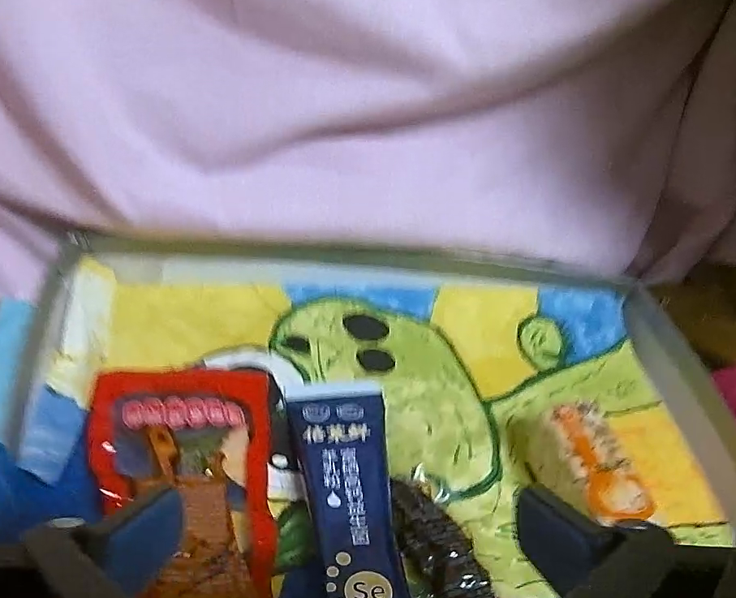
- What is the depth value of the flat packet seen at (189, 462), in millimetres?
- Close to 223 mm.
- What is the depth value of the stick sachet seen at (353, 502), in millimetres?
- 222 mm.
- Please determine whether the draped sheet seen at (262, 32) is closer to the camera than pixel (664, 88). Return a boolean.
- True
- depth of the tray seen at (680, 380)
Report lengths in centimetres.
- About 33.2 cm.
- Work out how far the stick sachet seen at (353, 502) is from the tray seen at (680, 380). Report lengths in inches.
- Around 8.9 in, point to point.
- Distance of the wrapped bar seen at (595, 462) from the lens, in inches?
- Approximately 9.7 in.
